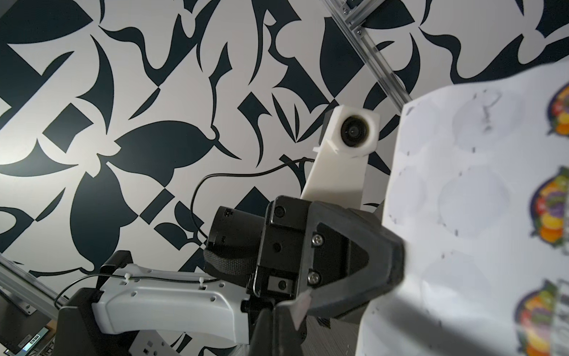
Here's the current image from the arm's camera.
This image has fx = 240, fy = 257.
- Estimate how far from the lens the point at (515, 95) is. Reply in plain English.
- About 2.6 inches.
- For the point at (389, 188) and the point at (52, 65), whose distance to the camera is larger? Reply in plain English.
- The point at (52, 65) is deeper.
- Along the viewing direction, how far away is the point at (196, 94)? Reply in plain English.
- Depth: 23.9 inches.
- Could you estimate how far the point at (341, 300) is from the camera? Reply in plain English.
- It's about 4.6 inches away.
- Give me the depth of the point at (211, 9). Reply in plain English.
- I'd estimate 23.3 inches.
